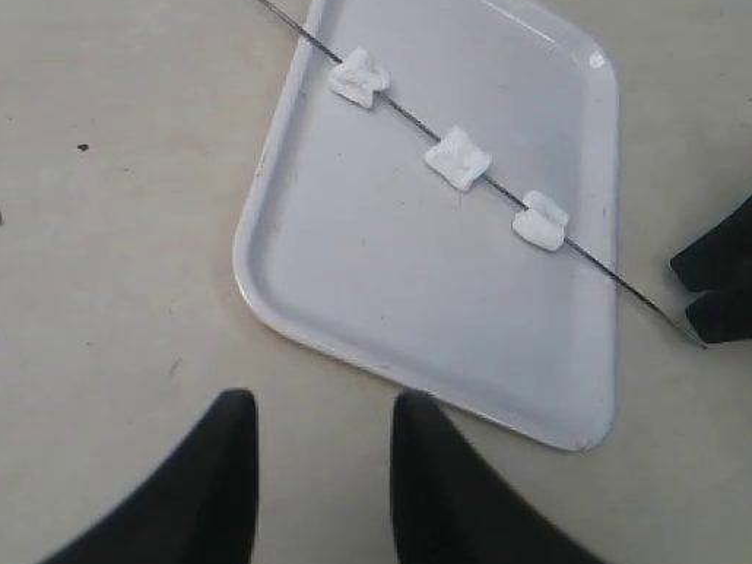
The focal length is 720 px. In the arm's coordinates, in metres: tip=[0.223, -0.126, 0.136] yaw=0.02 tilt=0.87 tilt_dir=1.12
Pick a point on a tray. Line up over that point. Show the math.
Tray: at (295, 298)
Spot straight below the gripper: (120, 494)
Error right in the picture ≈ 0.063 m
Error up in the picture ≈ 0.076 m
Picture right, in the arm's axes = (cos(yaw), sin(yaw)) = (cos(0.02), sin(0.02)) = (1.000, 0.020)
Picture up, in the arm's axes = (-sin(yaw), cos(yaw)) = (-0.020, 1.000)
Move = error right × picture right + error up × picture up = 0.063 × (1.000, 0.020) + 0.076 × (-0.020, 1.000) = (0.061, 0.077) m
Target = tip + move = (0.223, -0.126) + (0.061, 0.077) = (0.284, -0.049) m
Distance to move = √(0.061² + 0.077²) = 0.098 m
Lined up before the move (within 0.02 m)? 0.098 ≥ 0.02, so no
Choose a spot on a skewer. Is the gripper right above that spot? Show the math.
Skewer: at (411, 120)
Spot straight below the gripper: (120, 494)
Error right in the picture ≈ 0.127 m
Error up in the picture ≈ 0.181 m
Picture right, in the arm's axes = (cos(yaw), sin(yaw)) = (cos(0.02), sin(0.02)) = (1.000, 0.020)
Picture up, in the arm's axes = (-sin(yaw), cos(yaw)) = (-0.020, 1.000)
Move = error right × picture right + error up × picture up = 0.127 × (1.000, 0.020) + 0.181 × (-0.020, 1.000) = (0.123, 0.184) m
Target = tip + move = (0.223, -0.126) + (0.123, 0.184) = (0.346, 0.058) m
Distance to move = √(0.123² + 0.184²) = 0.221 m
Lined up (within 0.02 m)? 0.221 ≥ 0.02, so no
